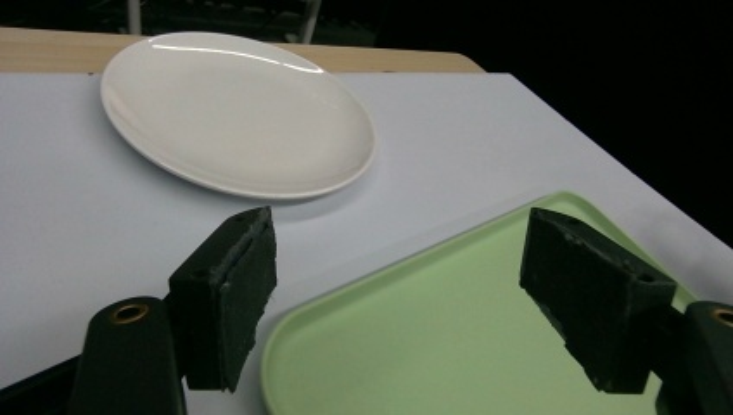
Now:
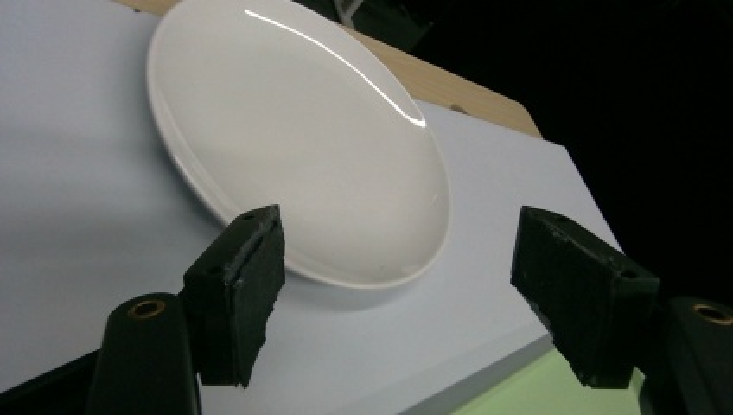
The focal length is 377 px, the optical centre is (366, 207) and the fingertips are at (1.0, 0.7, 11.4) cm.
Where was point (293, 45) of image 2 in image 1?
[222, 62]
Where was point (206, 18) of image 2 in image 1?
[142, 61]
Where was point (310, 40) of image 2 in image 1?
[233, 55]
